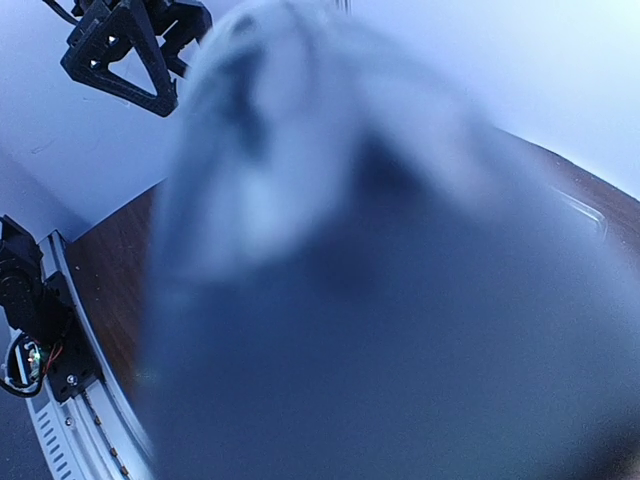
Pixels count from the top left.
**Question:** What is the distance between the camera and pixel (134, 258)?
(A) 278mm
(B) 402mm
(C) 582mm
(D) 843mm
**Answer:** B

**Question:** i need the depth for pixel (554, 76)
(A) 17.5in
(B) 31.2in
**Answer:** A

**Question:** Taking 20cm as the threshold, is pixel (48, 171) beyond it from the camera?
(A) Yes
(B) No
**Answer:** A

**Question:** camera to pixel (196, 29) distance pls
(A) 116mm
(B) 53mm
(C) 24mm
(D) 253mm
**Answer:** D

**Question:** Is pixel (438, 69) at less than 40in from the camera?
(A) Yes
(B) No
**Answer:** A

